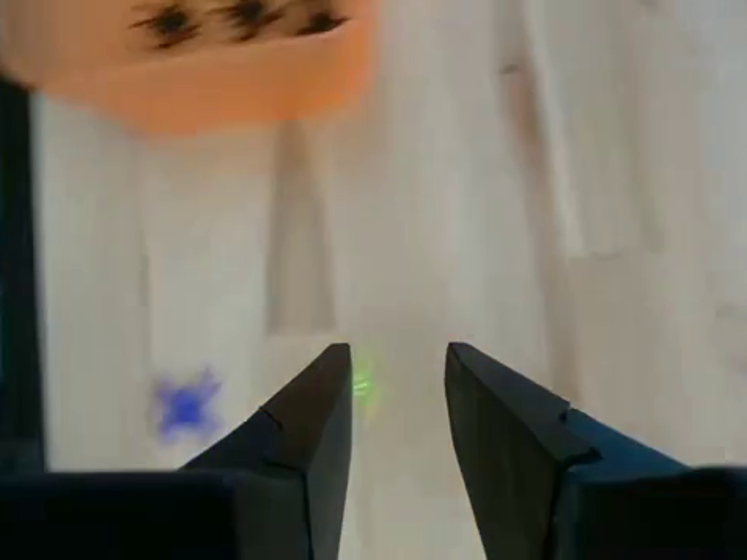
is the purple spider near (181, 400) down or up from the black spider near (170, 24) in the frame
Down.
Hey, can you tell me whether the black spider near (170, 24) is to the left of the gripper?
Yes.
Toward which side of the picture must the purple spider near (181, 400) be pushed to come into line with the gripper?
Right.
If the camera-carrying gripper advances 7 centimetres, do the fingertips travel past the point even with the black spider near (170, 24)?
No.
Does a 4.3 centimetres forward stroke of the gripper carry the fingertips past the purple spider near (181, 400)?
No.
